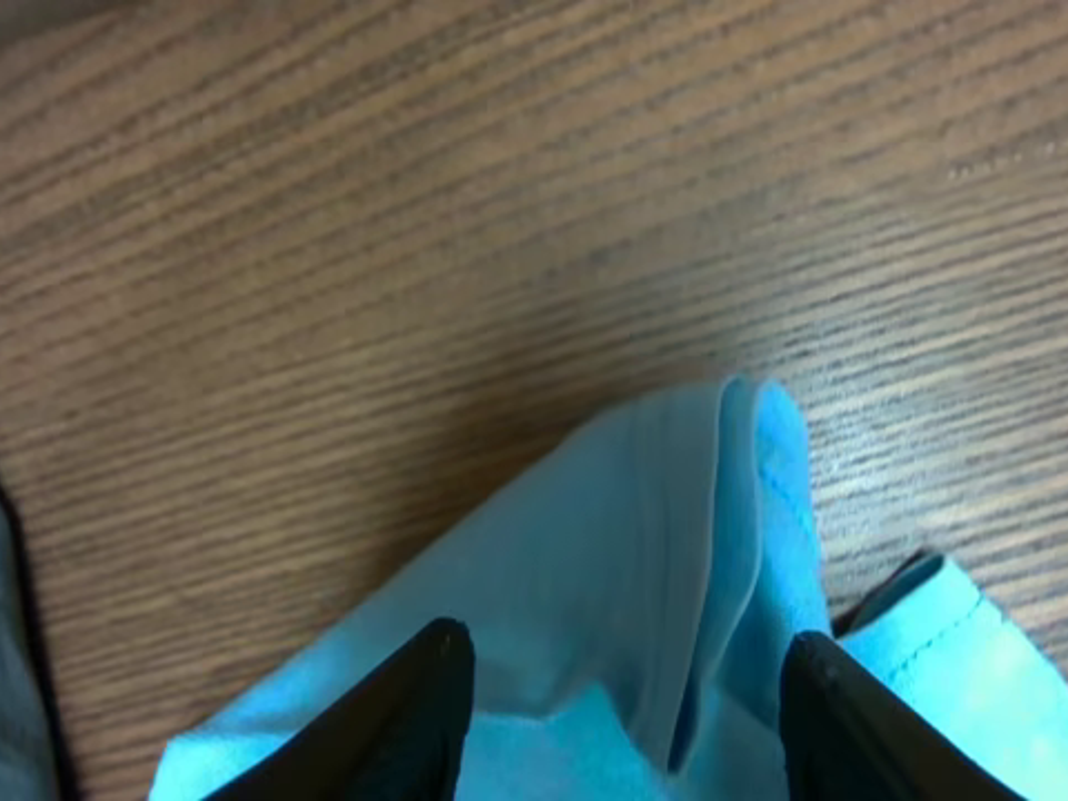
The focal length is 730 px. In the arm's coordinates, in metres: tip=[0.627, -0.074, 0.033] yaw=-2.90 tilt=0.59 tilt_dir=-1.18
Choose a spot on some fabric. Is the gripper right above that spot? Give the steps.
Fabric: pixel (626, 570)
Where the gripper would land: (639, 628)
Gap right in the picture: about -0.003 m
Gap up in the picture: about 0.009 m
Picture right, in the arm's axes = (cos(yaw), sin(yaw)) = (cos(-2.90), sin(-2.90)) = (-0.971, -0.239)
Picture up, in the arm's axes = (-sin(yaw), cos(yaw)) = (0.239, -0.971)
Move = gap right * picture right + gap up * picture up = -0.003 * (-0.971, -0.239) + 0.009 * (0.239, -0.971) = (0.005, -0.008) m
Target = tip + move = (0.627, -0.074) + (0.005, -0.008) = (0.632, -0.082) m
Length of the move = sqrt(0.005^2 + (-0.008)^2) = 0.009 m
Lined up (within 0.02 m)? 0.009 < 0.02, so yes
